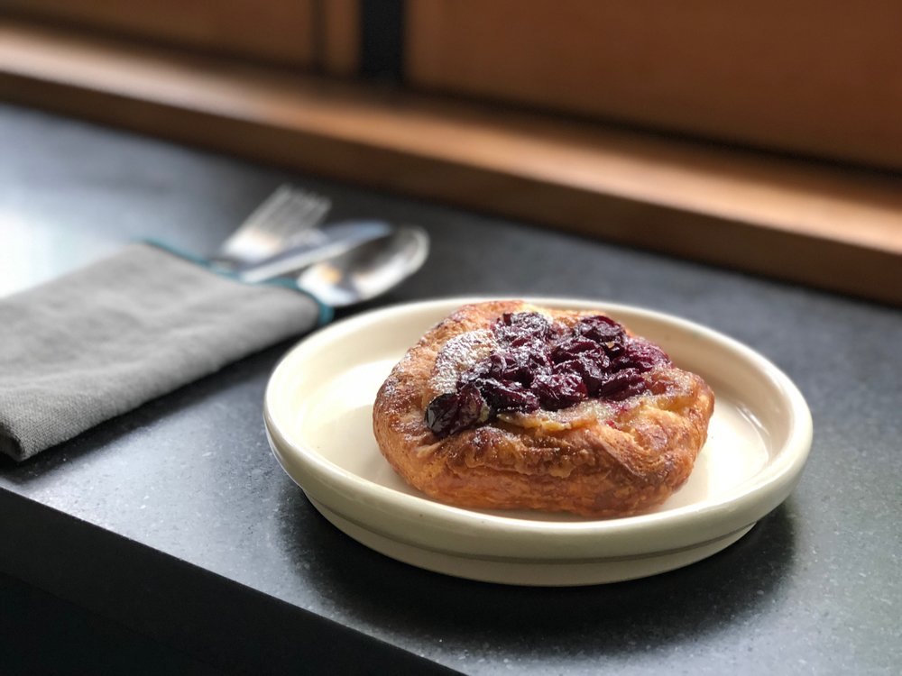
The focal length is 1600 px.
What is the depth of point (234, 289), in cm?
64.6
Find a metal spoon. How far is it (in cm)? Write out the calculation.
Position in the image: (366, 268)
Edges: (304, 290), (428, 242)
Span in the image = sqrt((428 - 304)^2 + (290 - 242)^2) = 133 px
True span: about 5.8 cm
Depth = focal length * true span / span in the image = 1600 * 5.8 / 133 = 69.8 cm
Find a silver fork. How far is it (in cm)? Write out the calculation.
Position in the image: (271, 227)
Edges: (214, 265), (320, 195)
Span in the image = sqrt((320 - 214)^2 + (265 - 195)^2) = 127 px
True span: about 6.0 cm
Depth = focal length * true span / span in the image = 1600 * 6.0 / 127 = 75.6 cm
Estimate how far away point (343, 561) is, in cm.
48.5
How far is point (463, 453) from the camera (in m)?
0.474
